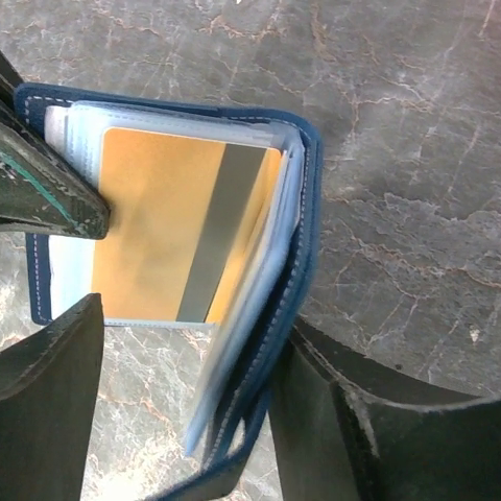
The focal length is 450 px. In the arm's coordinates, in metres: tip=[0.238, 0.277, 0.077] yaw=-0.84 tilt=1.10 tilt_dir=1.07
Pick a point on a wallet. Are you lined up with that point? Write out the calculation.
Wallet: pixel (277, 308)
Where the gripper would land if lowered straight down: (209, 302)
Gap right in the picture ≈ 0.043 m
Gap up in the picture ≈ -0.002 m
Picture right, in the arm's axes = (cos(yaw), sin(yaw)) = (cos(-0.84), sin(-0.84)) = (0.667, -0.745)
Picture up, in the arm's axes = (-sin(yaw), cos(yaw)) = (0.745, 0.667)
Move = gap right * picture right + gap up * picture up = 0.043 * (0.667, -0.745) + (-0.002) * (0.745, 0.667) = (0.027, -0.033) m
Target = tip + move = (0.238, 0.277) + (0.027, -0.033) = (0.265, 0.244) m
Distance to move = sqrt(0.027^2 + (-0.033)^2) = 0.043 m
Lined up (within 0.02 m)? 0.043 >= 0.02, so no
